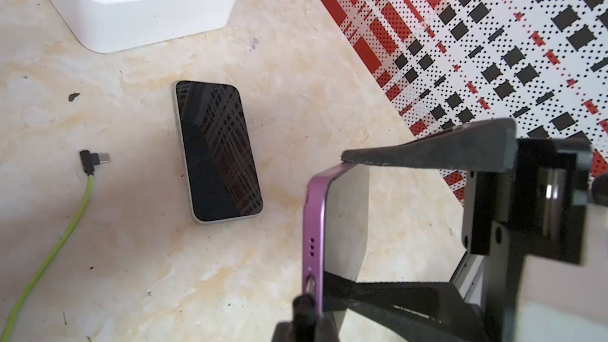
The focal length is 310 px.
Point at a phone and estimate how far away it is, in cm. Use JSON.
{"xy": [217, 150], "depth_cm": 31.5}
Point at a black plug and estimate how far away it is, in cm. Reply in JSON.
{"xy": [89, 158], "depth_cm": 25.5}
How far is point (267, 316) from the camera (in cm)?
27.8
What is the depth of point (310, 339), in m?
0.09
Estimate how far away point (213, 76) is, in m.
0.36
